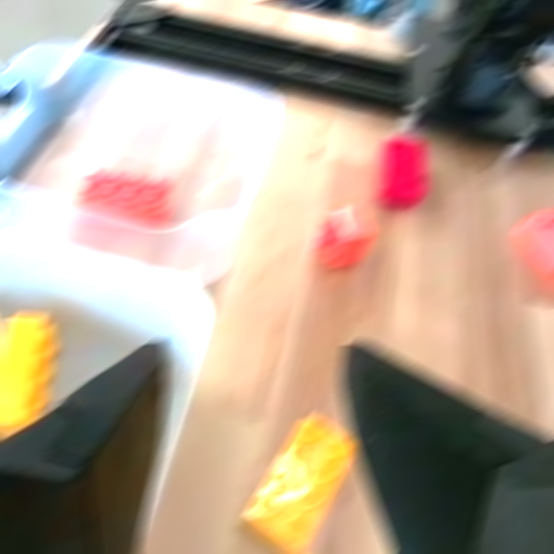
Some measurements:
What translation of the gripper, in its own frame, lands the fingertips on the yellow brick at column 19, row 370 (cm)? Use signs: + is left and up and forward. (11.7, -8.0, 13.7)
